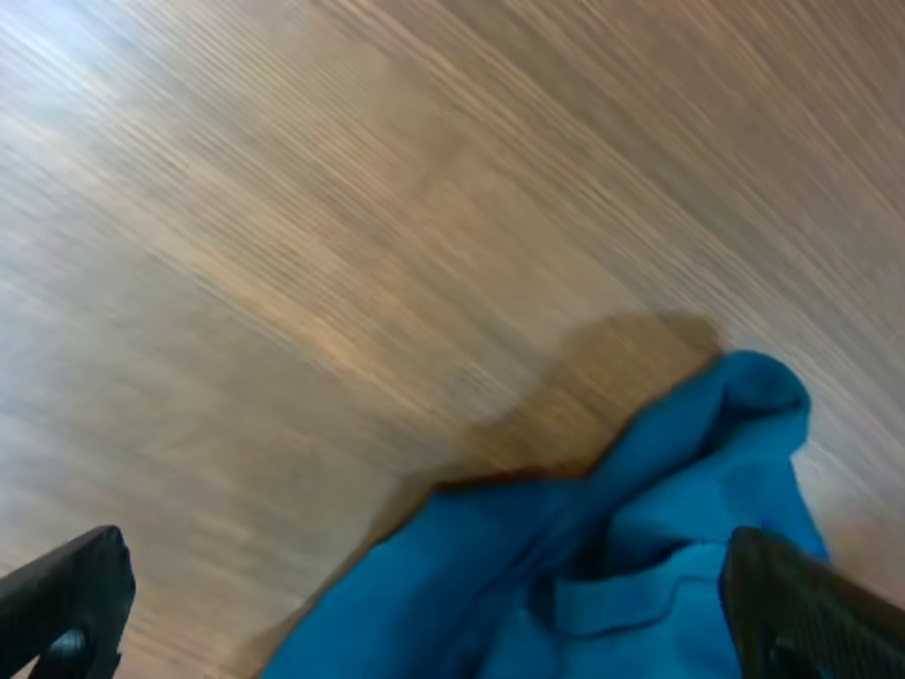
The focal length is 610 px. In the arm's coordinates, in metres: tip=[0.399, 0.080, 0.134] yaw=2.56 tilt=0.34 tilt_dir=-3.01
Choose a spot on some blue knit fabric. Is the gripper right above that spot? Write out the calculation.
Blue knit fabric: at (545, 578)
Where the gripper would land: (330, 340)
Offset right in the picture ≈ 0.094 m
Offset up in the picture ≈ -0.113 m
Picture right, in the arm's axes = (cos(yaw), sin(yaw)) = (cos(2.56), sin(2.56)) = (-0.836, 0.549)
Picture up, in the arm's axes = (-sin(yaw), cos(yaw)) = (-0.549, -0.836)
Move = offset right × picture right + offset up × picture up = 0.094 × (-0.836, 0.549) + (-0.113) × (-0.549, -0.836) = (-0.017, 0.146) m
New position = tip + move = (0.399, 0.080) + (-0.017, 0.146) = (0.382, 0.226) m
Distance to move = √((-0.017)² + 0.146²) = 0.147 m
Lined up (within 0.02 m)? 0.147 ≥ 0.02, so no
